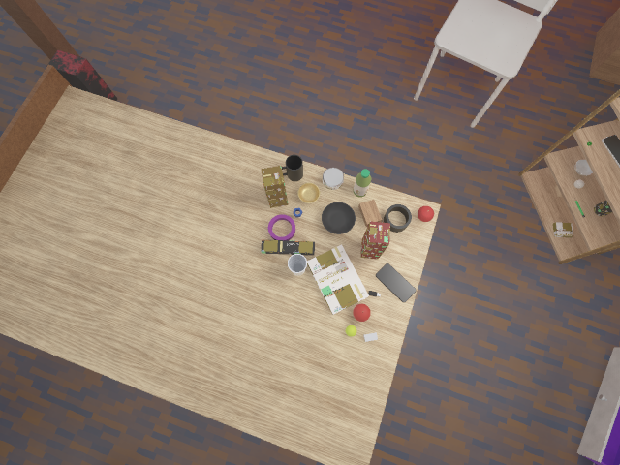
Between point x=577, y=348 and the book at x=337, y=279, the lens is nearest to the book at x=337, y=279.
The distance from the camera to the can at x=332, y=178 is five feet.
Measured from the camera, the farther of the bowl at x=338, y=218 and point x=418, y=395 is point x=418, y=395.
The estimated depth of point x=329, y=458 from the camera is four feet.
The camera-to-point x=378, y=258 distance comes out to five feet.
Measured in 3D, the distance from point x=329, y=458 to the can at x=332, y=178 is three feet.
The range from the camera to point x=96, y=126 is five feet.
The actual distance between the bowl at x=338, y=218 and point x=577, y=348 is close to five feet.
